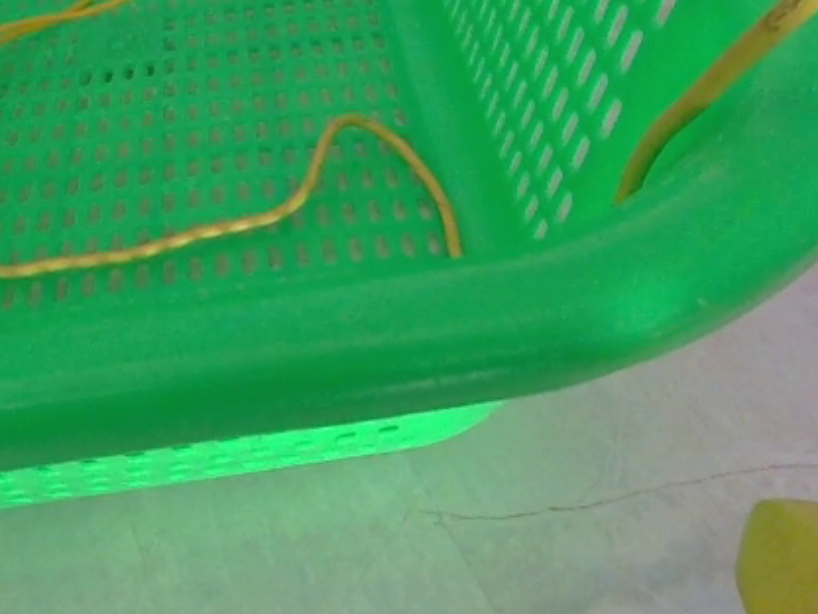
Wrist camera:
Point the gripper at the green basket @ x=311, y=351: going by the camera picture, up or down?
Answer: up
